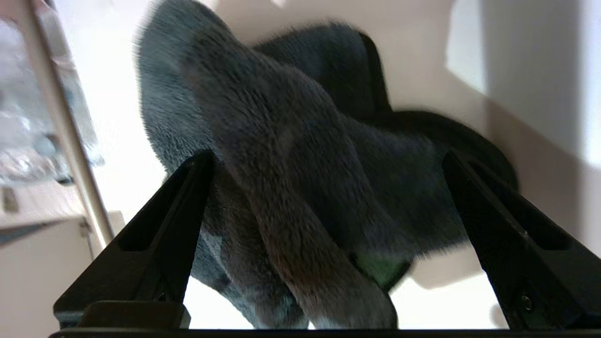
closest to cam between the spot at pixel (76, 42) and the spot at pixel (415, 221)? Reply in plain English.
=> Pretty sure it's the spot at pixel (415, 221).
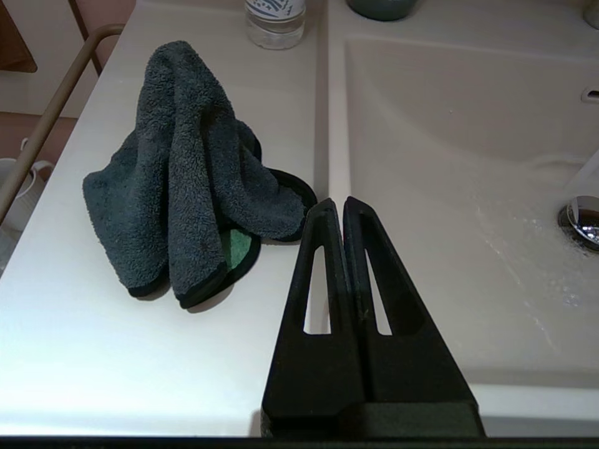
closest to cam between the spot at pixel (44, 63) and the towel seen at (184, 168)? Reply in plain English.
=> Pretty sure it's the towel seen at (184, 168).
